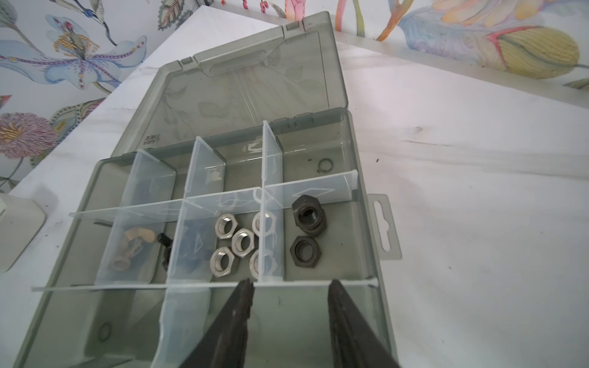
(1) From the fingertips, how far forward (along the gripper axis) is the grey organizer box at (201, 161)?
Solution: Approx. 129 mm
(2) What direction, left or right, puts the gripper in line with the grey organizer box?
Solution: Left
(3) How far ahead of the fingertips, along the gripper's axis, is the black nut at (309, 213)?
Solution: Approx. 88 mm
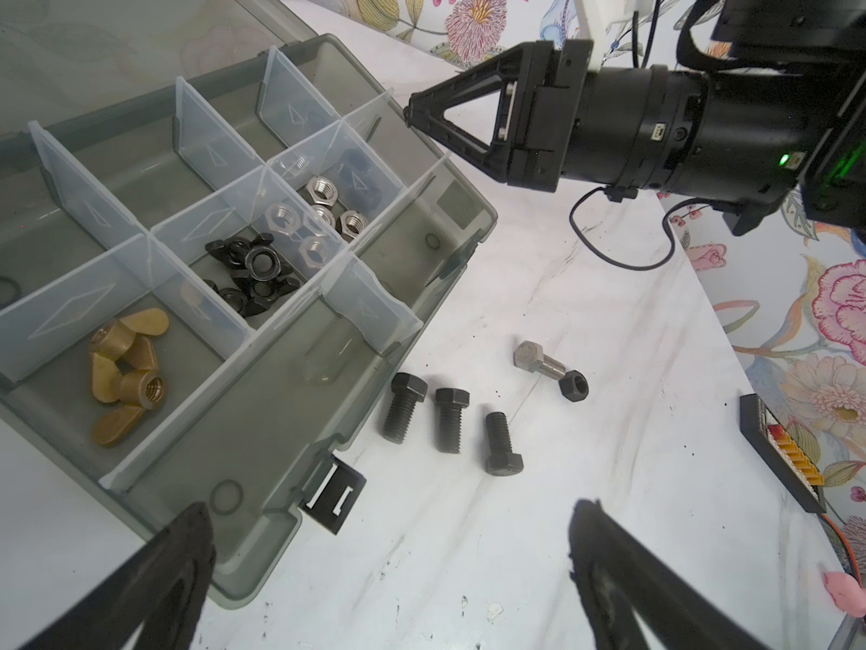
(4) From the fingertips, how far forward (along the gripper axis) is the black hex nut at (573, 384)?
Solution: Approx. 209 mm
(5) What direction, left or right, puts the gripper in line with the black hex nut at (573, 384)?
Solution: Right
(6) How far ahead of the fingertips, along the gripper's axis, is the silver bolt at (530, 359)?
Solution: Approx. 204 mm
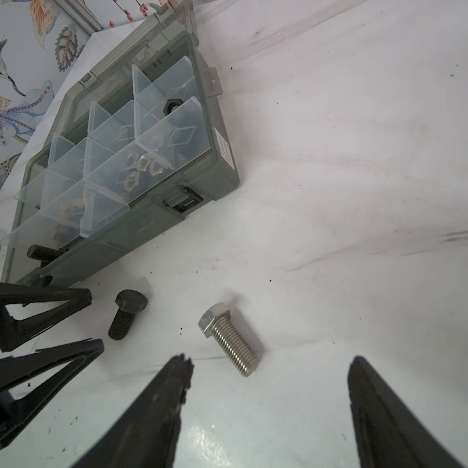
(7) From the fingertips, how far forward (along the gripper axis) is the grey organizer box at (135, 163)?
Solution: Approx. 204 mm
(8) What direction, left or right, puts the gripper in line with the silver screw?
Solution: Left
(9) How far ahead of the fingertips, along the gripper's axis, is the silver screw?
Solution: Approx. 79 mm
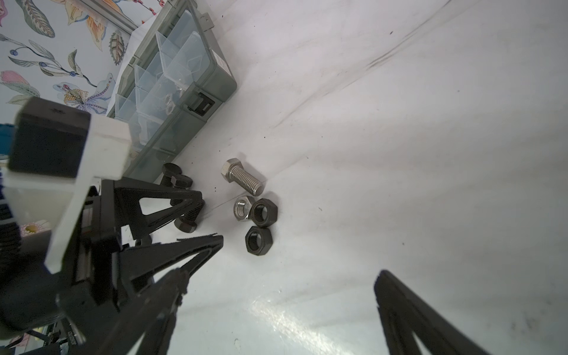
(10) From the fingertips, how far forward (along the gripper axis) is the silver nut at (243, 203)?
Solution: Approx. 116 mm
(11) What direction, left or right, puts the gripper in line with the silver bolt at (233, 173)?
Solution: Left
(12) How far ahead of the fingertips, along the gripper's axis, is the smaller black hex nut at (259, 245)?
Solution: Approx. 82 mm
